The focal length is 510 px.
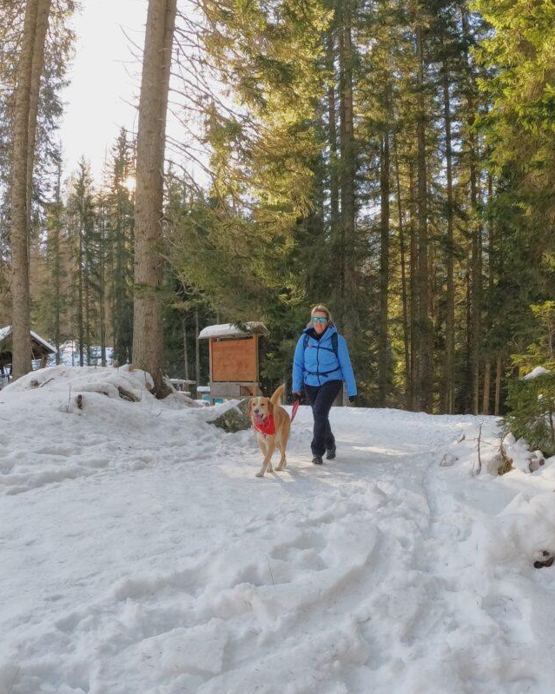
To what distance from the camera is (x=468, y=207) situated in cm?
2124

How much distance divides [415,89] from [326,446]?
17055mm

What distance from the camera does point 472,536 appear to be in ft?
10.5

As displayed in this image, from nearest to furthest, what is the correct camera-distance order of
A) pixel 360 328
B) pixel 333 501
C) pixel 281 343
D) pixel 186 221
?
pixel 333 501 < pixel 186 221 < pixel 360 328 < pixel 281 343

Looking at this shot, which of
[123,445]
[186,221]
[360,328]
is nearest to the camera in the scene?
[123,445]

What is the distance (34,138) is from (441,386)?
17666mm

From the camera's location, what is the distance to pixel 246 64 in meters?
9.22

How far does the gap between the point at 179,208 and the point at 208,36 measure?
317 cm

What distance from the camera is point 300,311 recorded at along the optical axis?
19.7 m

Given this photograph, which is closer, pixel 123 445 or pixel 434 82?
pixel 123 445

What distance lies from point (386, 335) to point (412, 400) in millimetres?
2931

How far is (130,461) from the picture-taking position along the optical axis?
18.8 ft

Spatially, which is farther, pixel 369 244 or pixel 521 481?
pixel 369 244

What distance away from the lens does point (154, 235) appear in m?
8.76

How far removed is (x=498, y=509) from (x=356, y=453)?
3644 millimetres

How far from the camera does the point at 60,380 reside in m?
8.64

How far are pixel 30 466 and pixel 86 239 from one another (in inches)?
1535

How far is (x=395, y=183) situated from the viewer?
22.8m

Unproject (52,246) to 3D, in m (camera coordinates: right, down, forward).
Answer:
(-17.08, -7.65, 38.84)

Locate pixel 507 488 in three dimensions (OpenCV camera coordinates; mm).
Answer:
(1929, 1187, 4244)

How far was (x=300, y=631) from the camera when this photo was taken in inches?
91.2

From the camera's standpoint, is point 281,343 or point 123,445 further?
point 281,343

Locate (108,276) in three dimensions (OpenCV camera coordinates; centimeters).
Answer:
(-1403, -583, 4233)
